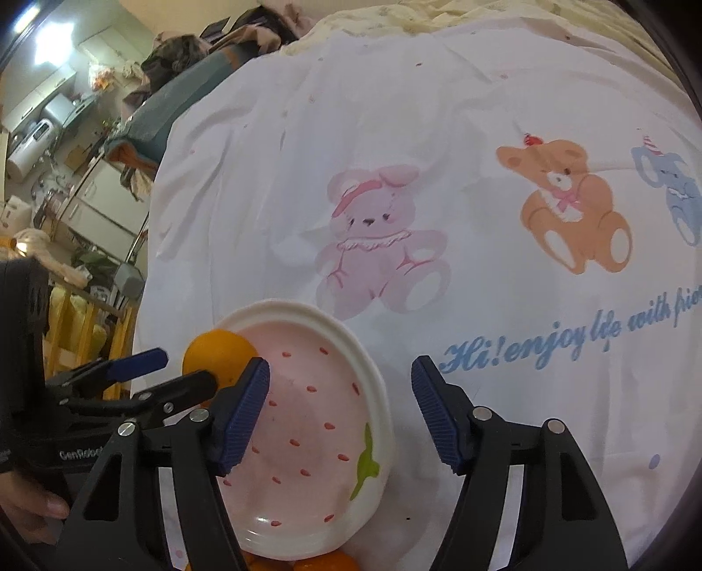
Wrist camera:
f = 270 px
Figure out the depth difference between point (367,79) and the closer point (142,411)
Round it. Say it as you would aloud.
twenty-two centimetres
So is point (181,199) further from the camera than 80 centimetres, would you say?
no
How far off is point (147,207) from whoever took this picture? Round it. Say it as you would aloud.
two hundred three centimetres
point (473,114) or point (531,402) nearer to camera
point (531,402)
Can you tell how far point (355,464) is from the camera? Round it. Say it as you would aloud.
fifteen centimetres
Roughly how far is point (181,199) from point (355,464) in the actual scene? Round it. Say it as you would aloud.
forty-one centimetres
